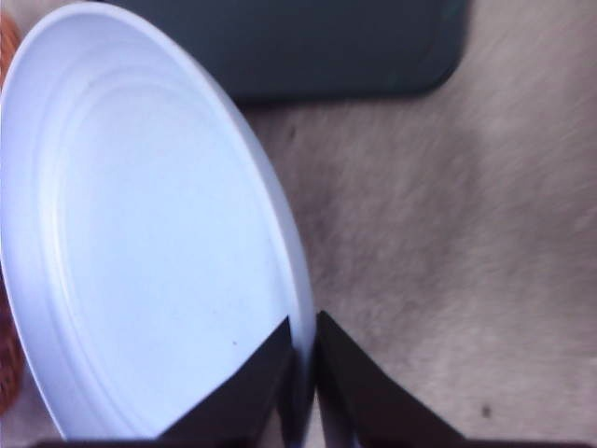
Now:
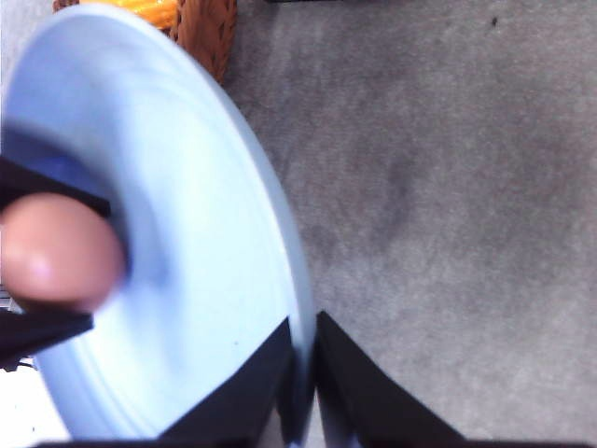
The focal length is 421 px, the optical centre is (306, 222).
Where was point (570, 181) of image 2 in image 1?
[365, 273]
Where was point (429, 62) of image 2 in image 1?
hidden
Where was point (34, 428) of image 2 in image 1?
out of view
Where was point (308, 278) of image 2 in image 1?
moved
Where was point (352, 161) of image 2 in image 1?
hidden
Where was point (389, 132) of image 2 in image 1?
hidden
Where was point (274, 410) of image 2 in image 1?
on the gripper
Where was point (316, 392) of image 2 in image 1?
on the gripper
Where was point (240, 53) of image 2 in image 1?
hidden
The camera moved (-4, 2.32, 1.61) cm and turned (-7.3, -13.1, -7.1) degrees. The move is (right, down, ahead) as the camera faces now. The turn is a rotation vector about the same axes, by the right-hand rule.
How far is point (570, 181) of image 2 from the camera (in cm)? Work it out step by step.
In image 1: (365, 273)
Lens distortion: small
With the camera's turn undone = (365, 273) rotated by (7.3, 13.1, 7.1) degrees = (463, 234)
Disparity in x = 463 − 570 = -107 px
Pixels from centre = 463 − 306 = 157 px
Depth = (focal length × move right − pixels from centre × move ahead) ÷ disparity = (421 × (-4) − 157 × 1.61) ÷ (-107) = (-1684 − 252.77) ÷ (-107) = -1936.77 ÷ (-107) = 18.1 cm
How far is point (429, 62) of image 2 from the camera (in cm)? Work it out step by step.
In image 1: hidden, so can't triangulate
Depth by eye ≈ 22.8 cm
